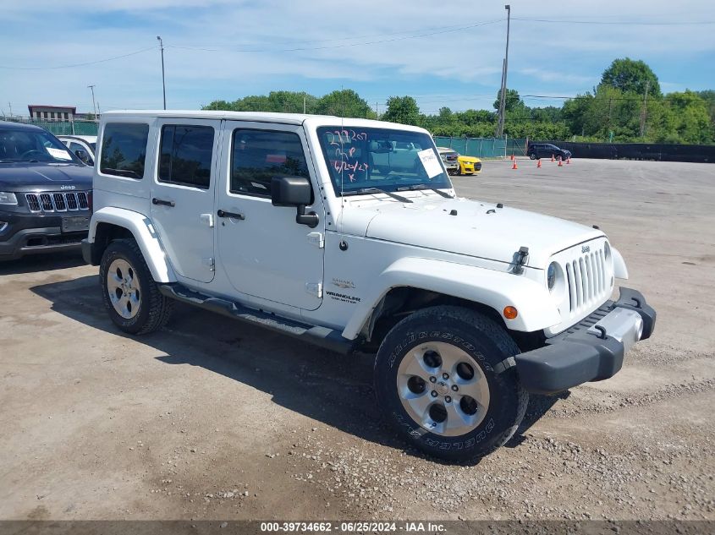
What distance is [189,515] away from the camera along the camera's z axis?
302 centimetres

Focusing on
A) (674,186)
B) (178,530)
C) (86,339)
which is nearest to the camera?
(178,530)

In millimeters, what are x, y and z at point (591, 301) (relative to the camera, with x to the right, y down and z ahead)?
(1519, 220, 3885)

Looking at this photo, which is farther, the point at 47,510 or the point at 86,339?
the point at 86,339

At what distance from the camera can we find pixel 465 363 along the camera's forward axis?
11.3 feet

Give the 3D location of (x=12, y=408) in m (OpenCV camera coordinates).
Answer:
(-2.39, 0.98, 4.13)

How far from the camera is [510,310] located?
125 inches

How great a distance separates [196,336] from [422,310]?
2744mm

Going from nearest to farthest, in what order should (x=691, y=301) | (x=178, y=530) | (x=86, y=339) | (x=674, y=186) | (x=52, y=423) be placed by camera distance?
(x=178, y=530)
(x=52, y=423)
(x=86, y=339)
(x=691, y=301)
(x=674, y=186)

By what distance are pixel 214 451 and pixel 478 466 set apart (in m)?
1.59

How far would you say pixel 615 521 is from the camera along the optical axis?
3.03m

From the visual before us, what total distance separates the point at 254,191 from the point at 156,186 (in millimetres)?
1184

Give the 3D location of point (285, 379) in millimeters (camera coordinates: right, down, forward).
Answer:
(-566, 879, 4699)

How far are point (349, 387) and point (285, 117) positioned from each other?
208cm

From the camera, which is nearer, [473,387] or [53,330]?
[473,387]

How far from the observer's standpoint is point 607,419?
13.7ft

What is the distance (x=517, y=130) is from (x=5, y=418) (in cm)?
7959

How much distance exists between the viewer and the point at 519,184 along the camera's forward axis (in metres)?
24.1

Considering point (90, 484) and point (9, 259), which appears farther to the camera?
point (9, 259)

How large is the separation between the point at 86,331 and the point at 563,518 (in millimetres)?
4504

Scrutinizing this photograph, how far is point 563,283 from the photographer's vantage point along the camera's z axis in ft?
11.5

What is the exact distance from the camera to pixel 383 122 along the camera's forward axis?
5012 millimetres

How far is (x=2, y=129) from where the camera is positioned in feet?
28.6
